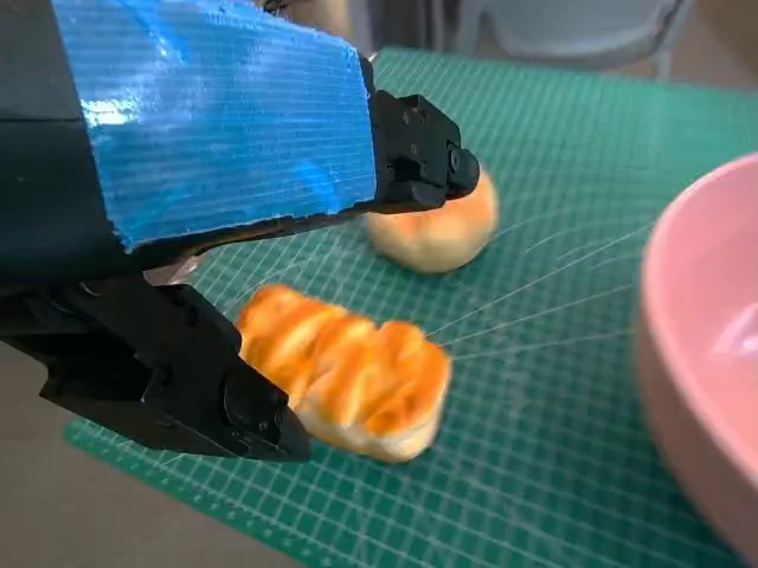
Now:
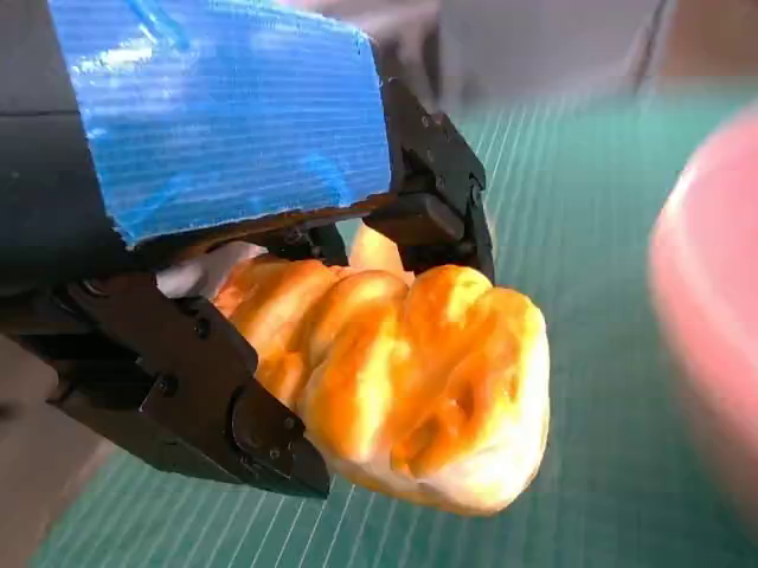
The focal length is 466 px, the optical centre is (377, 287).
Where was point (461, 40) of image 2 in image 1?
out of view
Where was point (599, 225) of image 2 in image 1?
[583, 197]
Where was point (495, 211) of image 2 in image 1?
[493, 166]
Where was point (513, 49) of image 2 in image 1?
out of view
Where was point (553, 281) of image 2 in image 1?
[534, 242]
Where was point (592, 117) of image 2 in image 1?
[598, 87]
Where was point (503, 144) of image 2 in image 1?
[511, 98]
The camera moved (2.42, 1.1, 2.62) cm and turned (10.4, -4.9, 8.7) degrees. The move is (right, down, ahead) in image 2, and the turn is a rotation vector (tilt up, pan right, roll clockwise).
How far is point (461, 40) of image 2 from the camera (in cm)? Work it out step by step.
Match in image 1: out of view, so can't triangulate
Depth: about 81.3 cm
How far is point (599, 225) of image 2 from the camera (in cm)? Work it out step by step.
Match in image 1: (583, 197)
Lens distortion: small
Corrected for the turn = (583, 197) rotated by (-10.4, 4.9, -8.7) degrees = (617, 247)
Parallax in y = 247 - 225 = 22 px
Pixels from centre = 247 - 287 = -40 px
Depth = (focal length * move down - pixels from centre * move ahead) / parallax = (466 * 1.1 - (-40) * 2.62) / 22 = (512.6 - (-104.8)) / 22 = 617.4 / 22 = 28.1 cm
